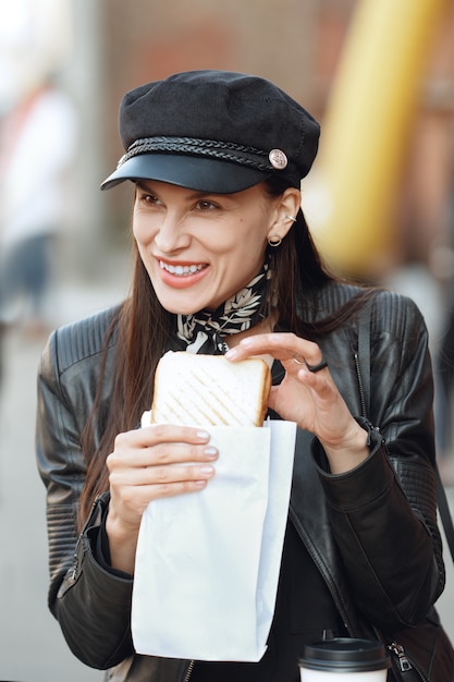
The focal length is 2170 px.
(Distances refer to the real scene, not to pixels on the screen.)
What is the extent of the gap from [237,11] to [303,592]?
2343cm

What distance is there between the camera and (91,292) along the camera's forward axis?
24073 millimetres

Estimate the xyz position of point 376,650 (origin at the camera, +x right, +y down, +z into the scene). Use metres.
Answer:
(0.21, 0.44, 3.07)

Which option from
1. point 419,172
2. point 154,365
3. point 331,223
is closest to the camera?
point 154,365

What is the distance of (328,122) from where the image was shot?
1971cm

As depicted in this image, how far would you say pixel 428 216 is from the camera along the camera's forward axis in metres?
23.7

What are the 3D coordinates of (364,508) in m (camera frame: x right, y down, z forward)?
(0.23, 0.28, 3.66)

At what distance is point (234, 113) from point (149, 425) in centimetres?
68

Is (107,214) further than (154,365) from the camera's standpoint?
Yes

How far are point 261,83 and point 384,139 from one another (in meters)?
13.2

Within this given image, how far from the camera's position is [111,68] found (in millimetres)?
27384

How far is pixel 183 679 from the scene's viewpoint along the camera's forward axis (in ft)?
12.5

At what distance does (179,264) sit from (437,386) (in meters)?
6.98

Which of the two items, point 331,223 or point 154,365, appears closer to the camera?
point 154,365

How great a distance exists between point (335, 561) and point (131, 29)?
23931mm

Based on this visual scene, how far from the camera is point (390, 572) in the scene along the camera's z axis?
382 cm

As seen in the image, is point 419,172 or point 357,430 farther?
point 419,172

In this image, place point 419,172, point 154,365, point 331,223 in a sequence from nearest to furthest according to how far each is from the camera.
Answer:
point 154,365 < point 331,223 < point 419,172

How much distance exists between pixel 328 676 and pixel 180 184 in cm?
103

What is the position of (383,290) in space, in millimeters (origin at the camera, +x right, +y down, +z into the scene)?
(326, -105, 4523)

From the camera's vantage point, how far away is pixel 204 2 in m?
27.1

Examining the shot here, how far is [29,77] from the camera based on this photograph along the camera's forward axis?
2236 cm

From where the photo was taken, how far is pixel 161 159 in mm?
3804
